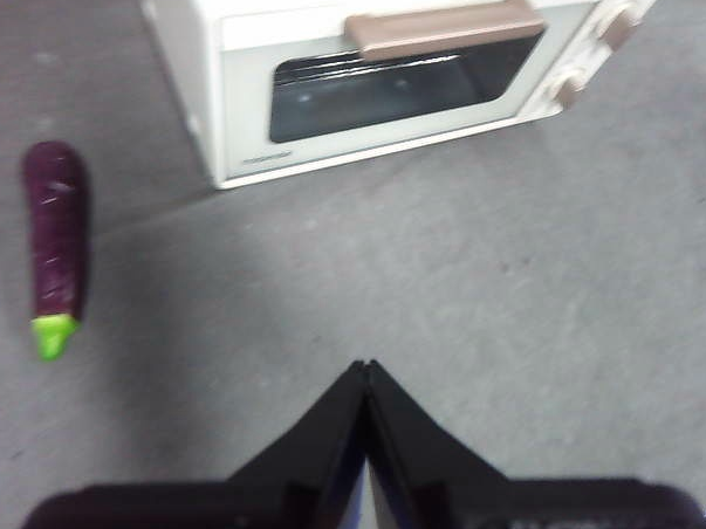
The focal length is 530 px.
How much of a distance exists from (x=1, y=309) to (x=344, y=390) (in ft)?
1.257

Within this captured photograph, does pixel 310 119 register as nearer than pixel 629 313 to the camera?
Yes

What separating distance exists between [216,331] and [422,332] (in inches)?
6.66

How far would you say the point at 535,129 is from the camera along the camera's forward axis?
57.2cm

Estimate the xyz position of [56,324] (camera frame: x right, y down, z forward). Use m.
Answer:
(-0.206, 0.042, 0.376)

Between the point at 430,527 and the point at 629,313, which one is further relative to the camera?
the point at 629,313

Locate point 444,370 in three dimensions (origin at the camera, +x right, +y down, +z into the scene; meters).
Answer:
(0.076, 0.088, 0.440)

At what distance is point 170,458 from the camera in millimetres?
377

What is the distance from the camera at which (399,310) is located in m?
0.454

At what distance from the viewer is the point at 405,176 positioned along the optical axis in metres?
0.514

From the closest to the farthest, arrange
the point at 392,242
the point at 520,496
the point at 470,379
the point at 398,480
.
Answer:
the point at 520,496
the point at 398,480
the point at 470,379
the point at 392,242

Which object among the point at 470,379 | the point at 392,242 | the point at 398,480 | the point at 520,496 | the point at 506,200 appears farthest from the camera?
the point at 506,200

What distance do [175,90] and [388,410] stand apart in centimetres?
48.1

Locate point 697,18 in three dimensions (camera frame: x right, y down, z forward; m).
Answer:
(0.467, -0.335, 0.716)

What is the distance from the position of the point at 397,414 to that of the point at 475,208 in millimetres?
437

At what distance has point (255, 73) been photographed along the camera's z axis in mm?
336

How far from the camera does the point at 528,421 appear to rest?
0.435 m

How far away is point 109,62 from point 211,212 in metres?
0.184

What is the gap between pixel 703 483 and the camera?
441 mm

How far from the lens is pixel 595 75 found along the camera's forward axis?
626mm

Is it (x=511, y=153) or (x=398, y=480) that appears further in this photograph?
(x=511, y=153)

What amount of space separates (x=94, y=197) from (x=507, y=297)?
1.198 feet

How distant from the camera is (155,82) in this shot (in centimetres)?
50.6
